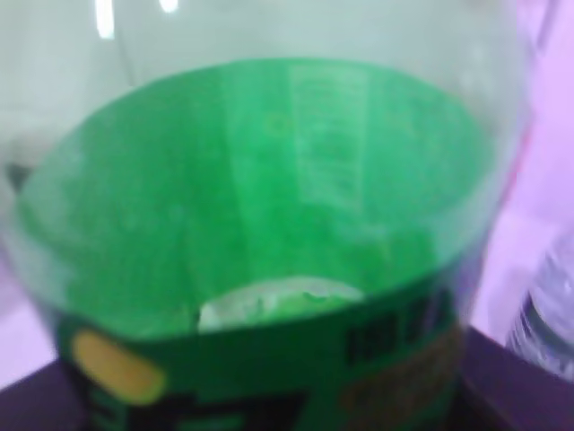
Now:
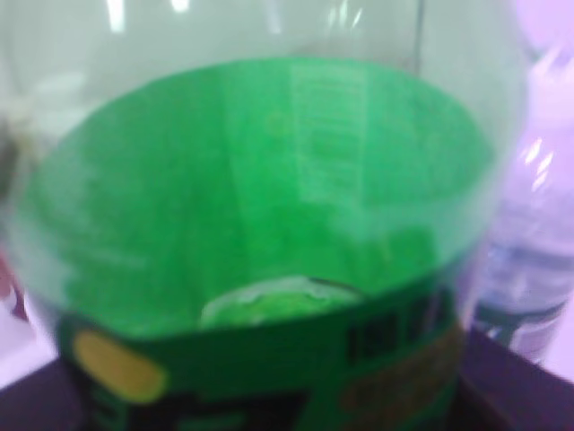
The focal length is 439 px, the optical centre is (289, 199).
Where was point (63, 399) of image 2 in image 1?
on the gripper
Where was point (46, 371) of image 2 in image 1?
on the gripper
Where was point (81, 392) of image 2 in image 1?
on the gripper
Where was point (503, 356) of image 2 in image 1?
on the gripper
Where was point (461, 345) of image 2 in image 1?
on the gripper
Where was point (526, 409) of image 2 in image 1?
on the gripper
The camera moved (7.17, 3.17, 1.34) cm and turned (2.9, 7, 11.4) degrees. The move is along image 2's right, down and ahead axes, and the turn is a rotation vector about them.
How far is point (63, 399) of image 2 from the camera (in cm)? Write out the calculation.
In image 1: it moves with the camera, so can't triangulate
Depth: about 6.3 cm
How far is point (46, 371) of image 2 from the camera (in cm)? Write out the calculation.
In image 1: it moves with the camera, so can't triangulate
Depth: about 7.2 cm
